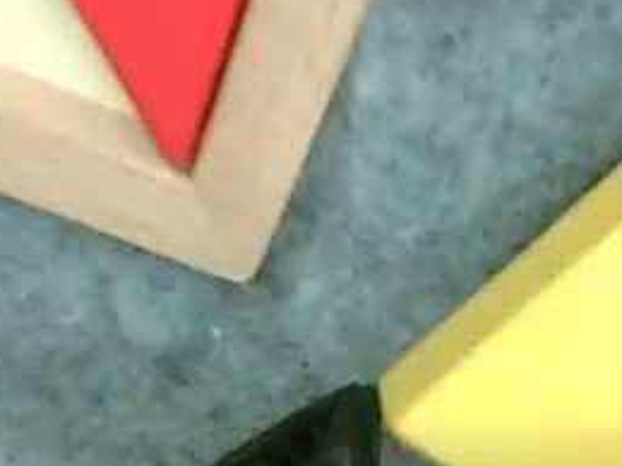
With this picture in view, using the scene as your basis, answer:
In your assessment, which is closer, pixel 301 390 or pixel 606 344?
pixel 606 344

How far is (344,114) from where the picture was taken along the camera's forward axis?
112mm

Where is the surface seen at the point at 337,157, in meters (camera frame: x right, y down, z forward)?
(0.003, -0.008, 0.115)

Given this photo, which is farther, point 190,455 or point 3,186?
point 190,455

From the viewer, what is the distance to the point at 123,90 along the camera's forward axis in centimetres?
11.3

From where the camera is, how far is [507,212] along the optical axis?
0.377 feet

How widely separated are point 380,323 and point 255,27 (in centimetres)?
4.1

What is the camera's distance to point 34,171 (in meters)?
0.113

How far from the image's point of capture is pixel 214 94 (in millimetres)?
105

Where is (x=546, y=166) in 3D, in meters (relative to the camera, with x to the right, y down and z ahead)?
(0.024, -0.007, 0.111)

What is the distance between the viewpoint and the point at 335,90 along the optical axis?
11.1 centimetres

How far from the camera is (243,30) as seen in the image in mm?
100

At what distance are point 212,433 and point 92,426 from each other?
1.5 centimetres

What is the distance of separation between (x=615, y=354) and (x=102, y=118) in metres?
0.058

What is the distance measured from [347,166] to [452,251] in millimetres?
15

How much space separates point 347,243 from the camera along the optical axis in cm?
12.1

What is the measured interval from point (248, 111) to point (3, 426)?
0.210 feet

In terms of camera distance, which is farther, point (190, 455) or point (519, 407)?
point (190, 455)

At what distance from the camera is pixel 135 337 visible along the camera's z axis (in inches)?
5.27

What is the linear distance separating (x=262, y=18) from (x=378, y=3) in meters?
0.012

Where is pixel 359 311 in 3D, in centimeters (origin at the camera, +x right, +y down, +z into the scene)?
(0.6, 0.9, 12.6)
